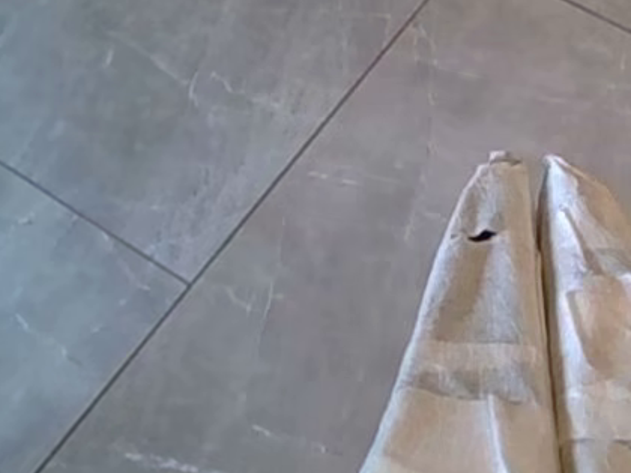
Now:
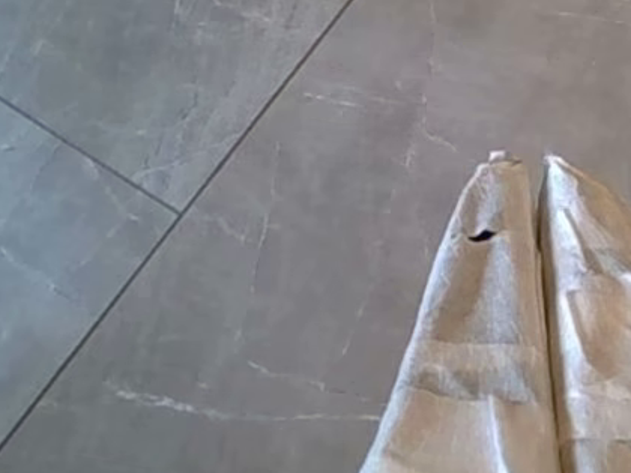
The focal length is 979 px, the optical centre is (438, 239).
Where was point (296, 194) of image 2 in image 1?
[301, 265]
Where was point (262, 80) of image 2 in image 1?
[269, 159]
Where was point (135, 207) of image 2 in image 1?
[147, 278]
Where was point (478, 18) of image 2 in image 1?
[473, 104]
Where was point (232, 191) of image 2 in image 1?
[239, 262]
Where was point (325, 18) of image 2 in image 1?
[330, 103]
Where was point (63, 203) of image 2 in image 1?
[78, 273]
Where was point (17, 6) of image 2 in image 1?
[40, 91]
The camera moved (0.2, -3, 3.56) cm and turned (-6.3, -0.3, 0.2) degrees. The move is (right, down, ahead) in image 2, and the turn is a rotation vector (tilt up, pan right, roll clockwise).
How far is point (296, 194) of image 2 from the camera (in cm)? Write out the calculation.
In image 1: (301, 265)
Lens distortion: small
With the camera's turn undone = (301, 265) rotated by (6.3, 0.3, -0.2) degrees = (306, 158)
Parallax in y = 158 - 194 = -36 px
Pixels from centre = 158 - 239 = -81 px
Depth = (focal length * move down - pixels from centre * move ahead) / parallax = (979 * (-3) - (-81) * 3.56) / (-36) = (-2937 - (-288.36)) / (-36) = -2648.64 / (-36) = 73.6 cm
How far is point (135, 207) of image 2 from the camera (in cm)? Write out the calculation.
In image 1: (147, 278)
Lens distortion: small
With the camera's turn undone = (147, 278) rotated by (6.3, 0.3, -0.2) degrees = (152, 171)
Parallax in y = 171 - 207 = -36 px
Pixels from centre = 171 - 239 = -68 px
Depth = (focal length * move down - pixels from centre * move ahead) / parallax = (979 * (-3) - (-68) * 3.56) / (-36) = (-2937 - (-242.08)) / (-36) = -2694.92 / (-36) = 74.9 cm
